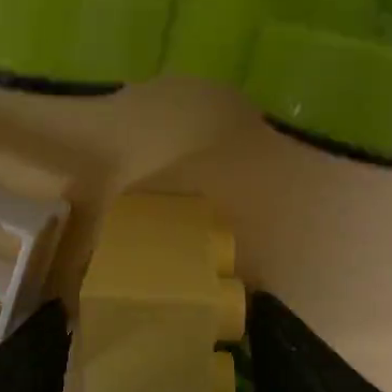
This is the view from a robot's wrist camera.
Checking: how far is the yellow brick near (143, 249) from my camera right now? Answer in cm.
About 6.8 cm
quick one: wrist camera frame, up or down for the fingers to point at the yellow brick near (143, 249)
Up
How far must I translate sideways so my jaws align with the yellow brick near (143, 249)? Answer in cm.
Left 0.3 cm
